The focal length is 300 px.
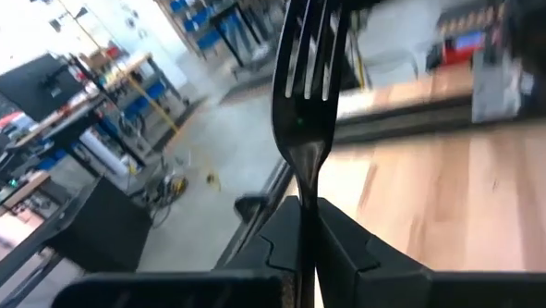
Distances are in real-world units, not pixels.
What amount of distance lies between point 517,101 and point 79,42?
17.372 ft

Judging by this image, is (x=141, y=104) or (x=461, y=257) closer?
(x=461, y=257)

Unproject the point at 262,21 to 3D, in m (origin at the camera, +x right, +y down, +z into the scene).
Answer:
(-0.159, -2.064, 4.688)

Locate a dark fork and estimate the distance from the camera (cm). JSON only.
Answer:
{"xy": [304, 71], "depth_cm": 9.5}

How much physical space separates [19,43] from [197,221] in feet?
12.140

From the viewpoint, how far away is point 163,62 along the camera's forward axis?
17.013 feet

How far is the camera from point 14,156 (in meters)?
2.513

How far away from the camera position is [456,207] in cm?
32.8

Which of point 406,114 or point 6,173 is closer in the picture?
point 406,114

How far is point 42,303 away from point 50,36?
11.592ft

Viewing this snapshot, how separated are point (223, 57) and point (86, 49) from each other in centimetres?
229.3

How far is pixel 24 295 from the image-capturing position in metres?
2.203

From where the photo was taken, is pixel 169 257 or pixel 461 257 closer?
pixel 461 257

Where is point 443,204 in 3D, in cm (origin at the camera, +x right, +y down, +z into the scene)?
(19.8, 5.9, 34.0)

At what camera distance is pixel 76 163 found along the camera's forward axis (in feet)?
10.256

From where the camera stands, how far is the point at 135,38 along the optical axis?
4.923 metres

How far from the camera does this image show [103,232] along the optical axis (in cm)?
205.2

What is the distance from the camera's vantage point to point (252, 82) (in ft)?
13.700
